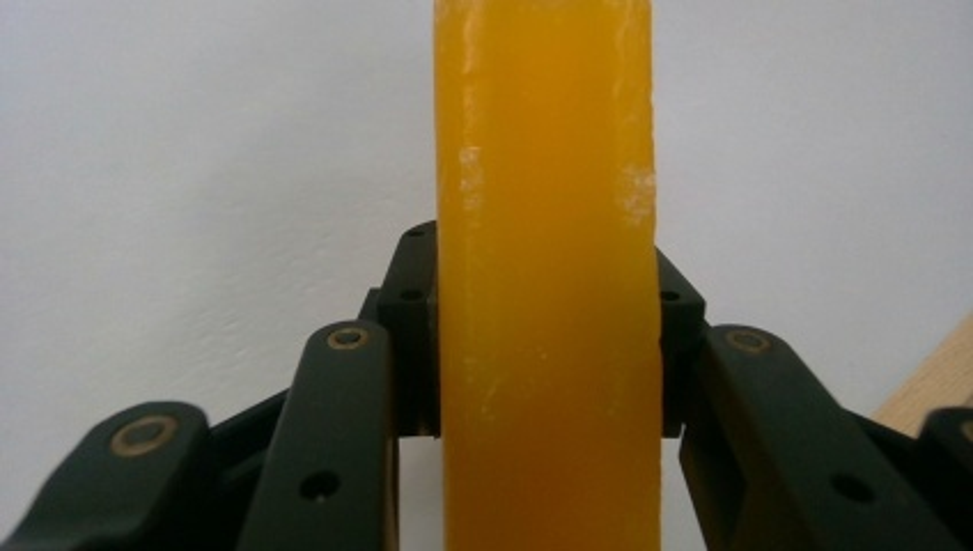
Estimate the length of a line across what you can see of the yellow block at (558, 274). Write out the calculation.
Actual span: about 3.3 cm
Opposite edges: (439, 277), (654, 273)
Span in the image = sqrt((654 - 439)^2 + (277 - 273)^2) = 215 px
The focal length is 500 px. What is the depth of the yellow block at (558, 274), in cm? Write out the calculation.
Distance from the camera = focal length * actual span / span in the image = 500 * 3.3 / 215 = 7.7 cm
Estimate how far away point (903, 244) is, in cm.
17.2
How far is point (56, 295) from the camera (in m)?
0.157
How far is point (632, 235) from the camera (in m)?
0.076
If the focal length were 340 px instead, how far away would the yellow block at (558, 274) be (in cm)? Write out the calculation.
Distance from the camera = focal length * actual span / span in the image = 340 * 3.3 / 215 = 5.2 cm
